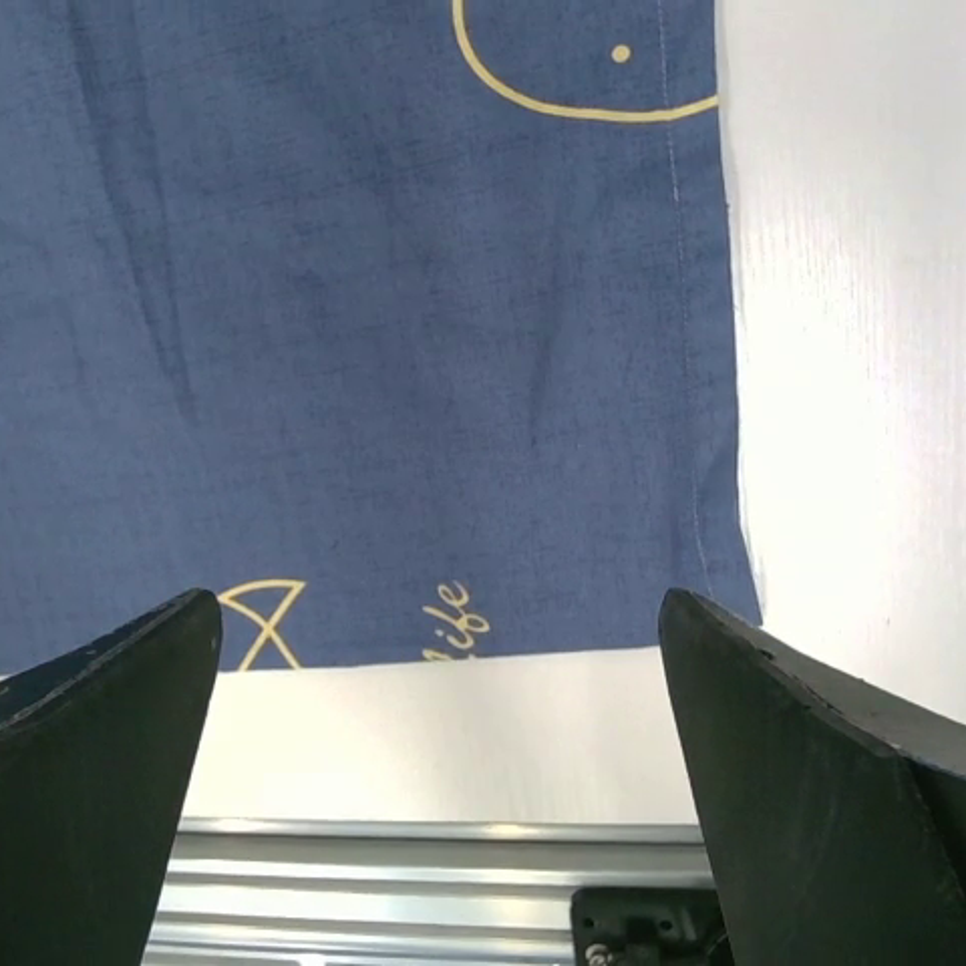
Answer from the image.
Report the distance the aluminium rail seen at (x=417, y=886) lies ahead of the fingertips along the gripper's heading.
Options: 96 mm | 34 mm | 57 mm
34 mm
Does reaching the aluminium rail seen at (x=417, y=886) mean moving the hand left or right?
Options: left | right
left
